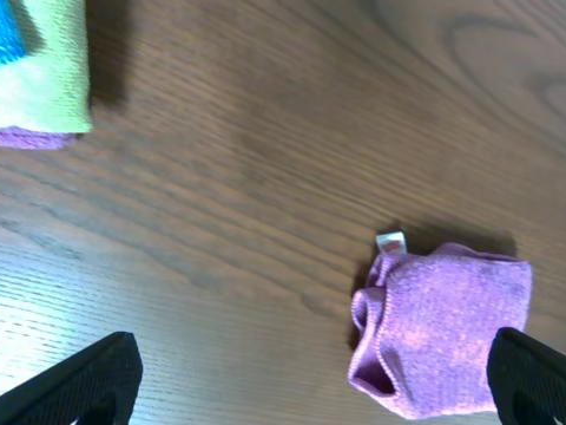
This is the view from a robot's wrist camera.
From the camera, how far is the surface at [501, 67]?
31.8 cm.
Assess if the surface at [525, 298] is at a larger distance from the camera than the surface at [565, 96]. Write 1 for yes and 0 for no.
0
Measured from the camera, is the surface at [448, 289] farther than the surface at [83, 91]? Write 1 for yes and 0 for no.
1
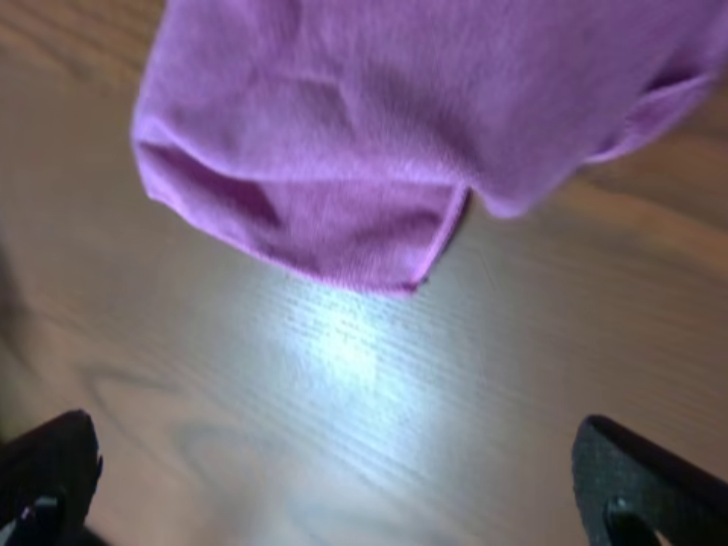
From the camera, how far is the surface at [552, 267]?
21.2 cm.
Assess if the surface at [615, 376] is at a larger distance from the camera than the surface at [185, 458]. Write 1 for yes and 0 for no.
0
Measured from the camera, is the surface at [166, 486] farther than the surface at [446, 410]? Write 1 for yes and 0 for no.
1
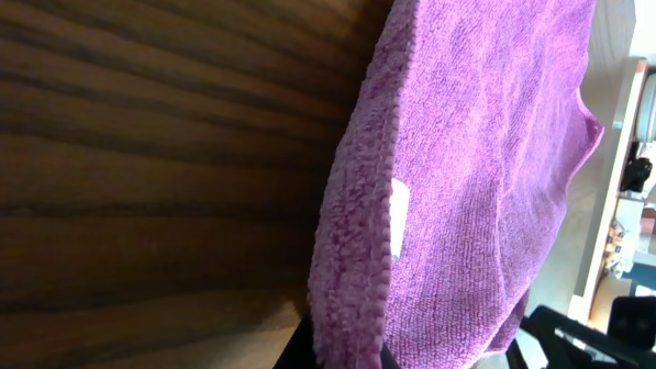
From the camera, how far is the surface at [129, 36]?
6.2 cm.
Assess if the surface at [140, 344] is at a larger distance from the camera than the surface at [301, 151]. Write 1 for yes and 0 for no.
0
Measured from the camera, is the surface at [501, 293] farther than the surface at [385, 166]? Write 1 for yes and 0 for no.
1
